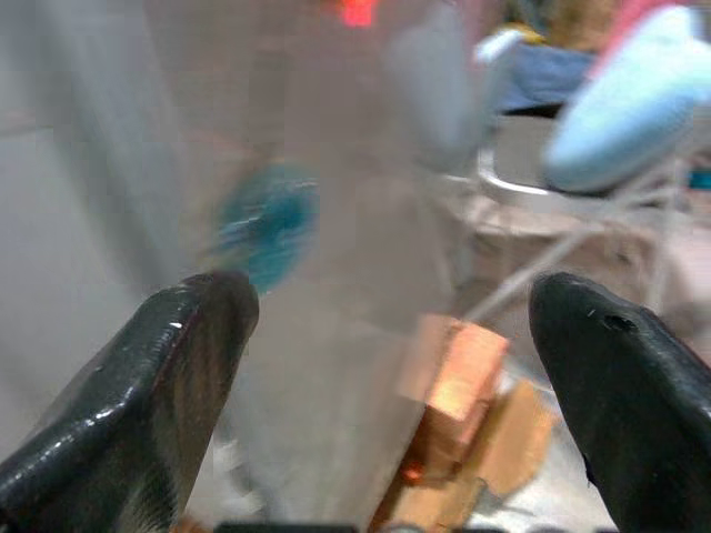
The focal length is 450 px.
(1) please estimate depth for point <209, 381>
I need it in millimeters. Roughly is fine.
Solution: Somewhere near 79 mm.
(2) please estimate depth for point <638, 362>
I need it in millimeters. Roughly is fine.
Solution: Somewhere near 67 mm.
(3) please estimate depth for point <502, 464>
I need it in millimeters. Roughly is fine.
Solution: Somewhere near 798 mm.
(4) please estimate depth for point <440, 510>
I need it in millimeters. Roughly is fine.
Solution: Somewhere near 774 mm.
